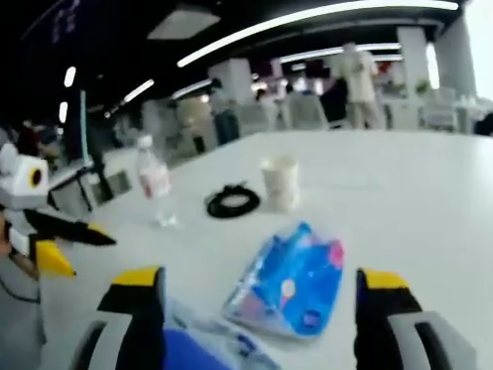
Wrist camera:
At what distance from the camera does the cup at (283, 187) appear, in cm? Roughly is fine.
around 34 cm
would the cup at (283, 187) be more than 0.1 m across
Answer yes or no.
no
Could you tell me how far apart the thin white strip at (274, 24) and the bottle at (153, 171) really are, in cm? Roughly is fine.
around 427 cm
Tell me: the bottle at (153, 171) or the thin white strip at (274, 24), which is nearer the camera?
the bottle
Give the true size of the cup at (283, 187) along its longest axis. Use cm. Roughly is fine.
around 10 cm
